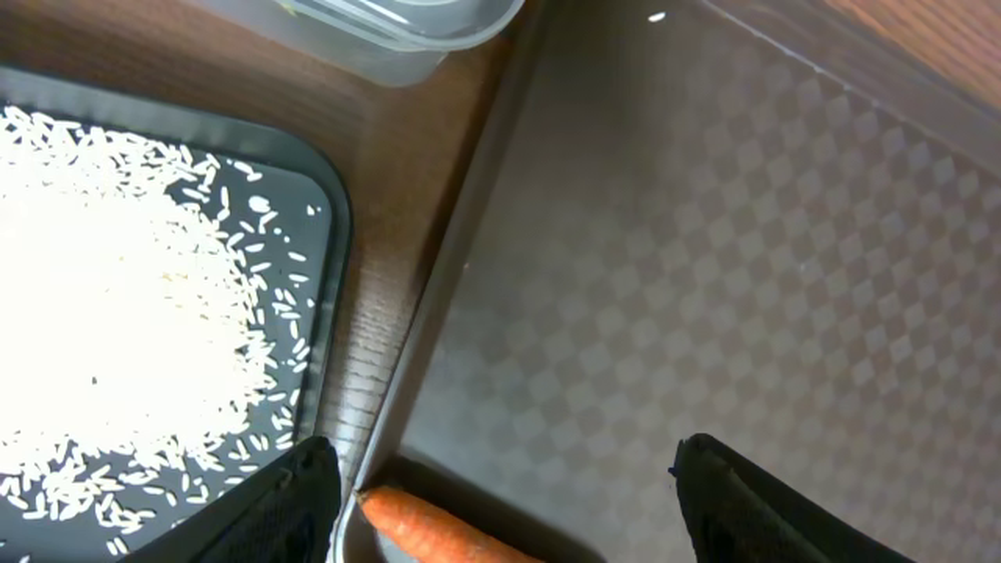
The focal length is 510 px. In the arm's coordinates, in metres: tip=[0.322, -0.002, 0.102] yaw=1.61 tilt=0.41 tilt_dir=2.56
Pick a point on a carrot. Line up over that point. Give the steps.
Carrot: pixel (435, 538)
Going straight down, the gripper lands at: (432, 333)
Offset right in the image ≈ -0.003 m
Offset up in the image ≈ -0.072 m
Image right, in the arm's axes = (cos(yaw), sin(yaw)) = (cos(1.61), sin(1.61)) = (-0.039, 0.999)
Image up, in the arm's axes = (-sin(yaw), cos(yaw)) = (-0.999, -0.039)
Move = offset right × image right + offset up × image up = -0.003 × (-0.039, 0.999) + (-0.072) × (-0.999, -0.039) = (0.072, 0.000) m
New position = tip + move = (0.322, -0.002) + (0.072, 0.000) = (0.394, -0.002) m
Length of the move = √(0.072² + 0.000²) = 0.072 m
Lined up already (within 0.02 m)? 0.072 ≥ 0.02, so no
